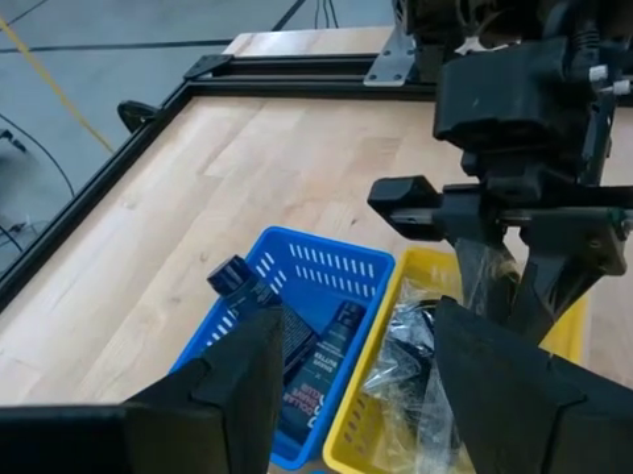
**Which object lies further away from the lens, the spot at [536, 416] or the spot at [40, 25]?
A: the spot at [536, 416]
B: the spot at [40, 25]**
B

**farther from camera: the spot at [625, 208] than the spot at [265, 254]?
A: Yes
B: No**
B

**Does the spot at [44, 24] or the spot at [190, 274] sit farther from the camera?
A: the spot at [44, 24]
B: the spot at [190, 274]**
A

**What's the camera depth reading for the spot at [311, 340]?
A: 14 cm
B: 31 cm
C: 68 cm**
B

